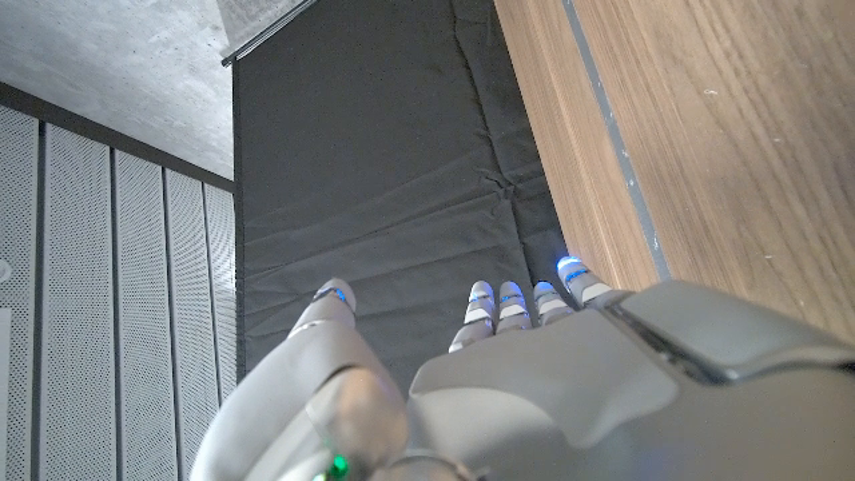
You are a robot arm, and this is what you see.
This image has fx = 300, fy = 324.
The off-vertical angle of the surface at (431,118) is 9°.
